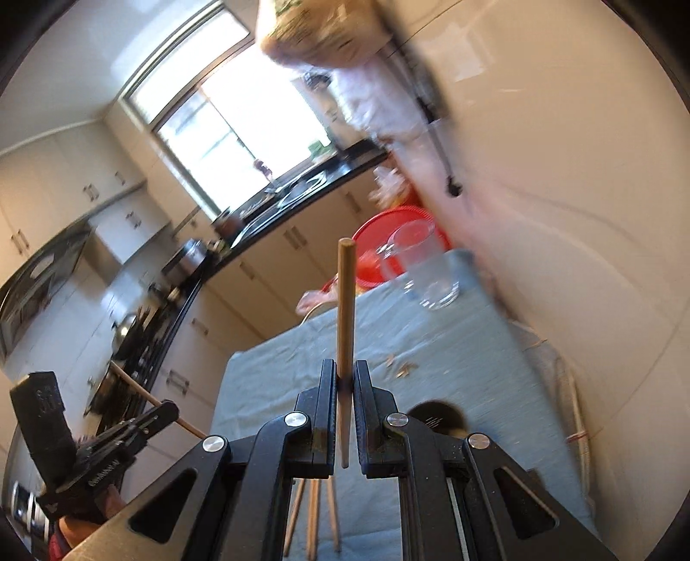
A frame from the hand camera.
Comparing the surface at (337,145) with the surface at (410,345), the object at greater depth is the surface at (337,145).
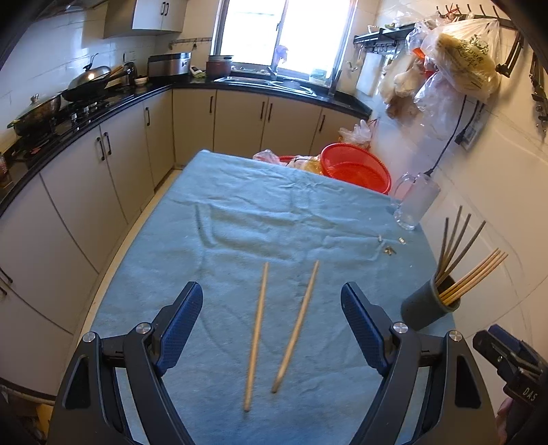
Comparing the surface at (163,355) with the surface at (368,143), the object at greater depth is the surface at (368,143).
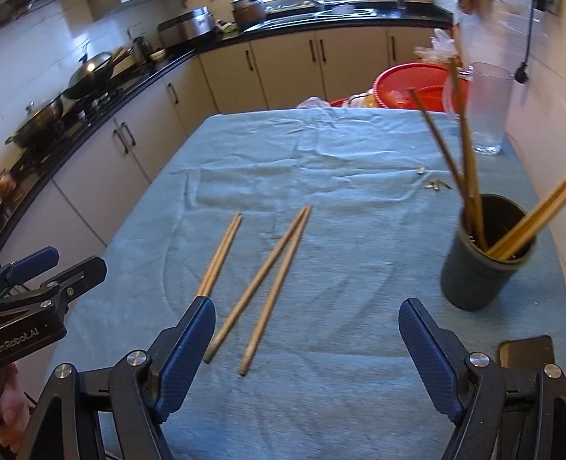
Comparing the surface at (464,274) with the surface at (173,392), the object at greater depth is the surface at (464,274).
